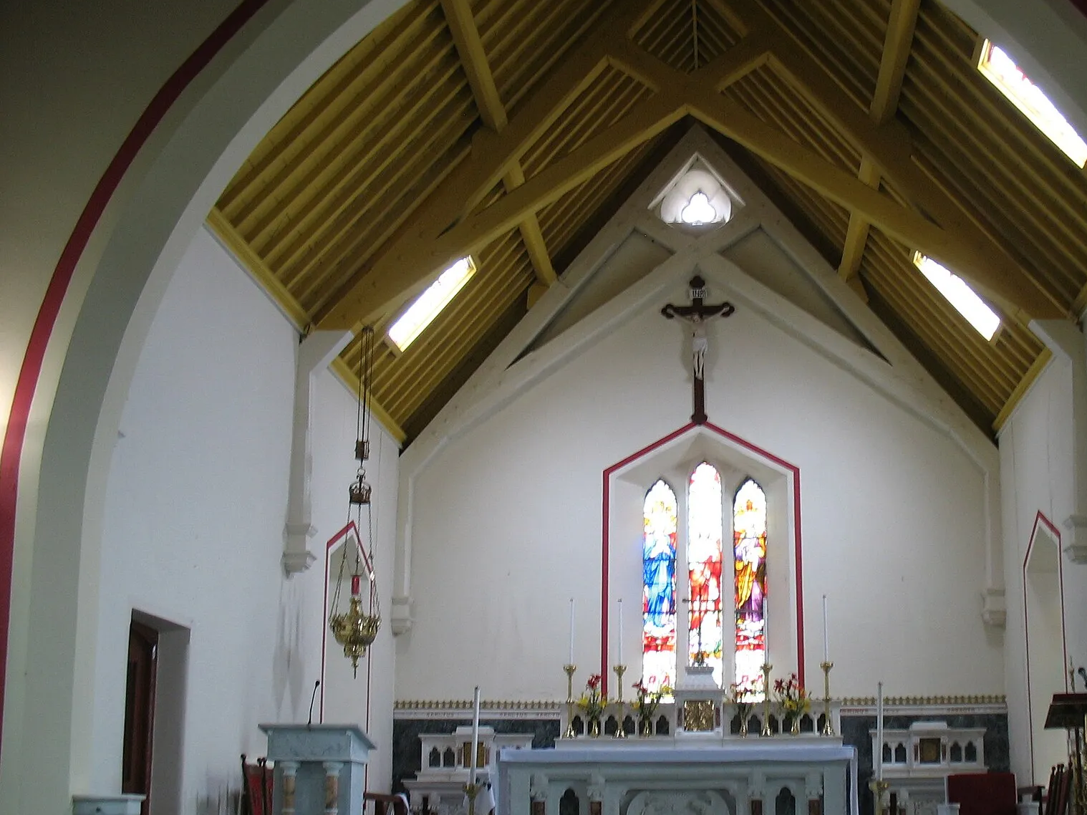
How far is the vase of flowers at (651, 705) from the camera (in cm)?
1021.9
